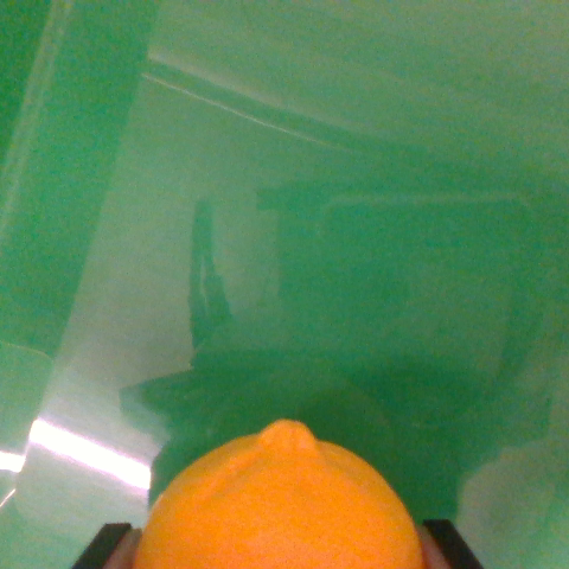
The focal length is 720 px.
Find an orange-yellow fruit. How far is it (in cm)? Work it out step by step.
Position in the image: (281, 498)
Endpoints: (164, 494), (395, 494)
Apparent size = 395 - 164 = 231 px
True size ≈ 3.9 cm
Depth = focal length · true size / apparent size = 720 · 3.9 / 231 = 12.2 cm
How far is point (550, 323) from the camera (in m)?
0.151
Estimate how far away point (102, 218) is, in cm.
15.6
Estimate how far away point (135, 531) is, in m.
0.147
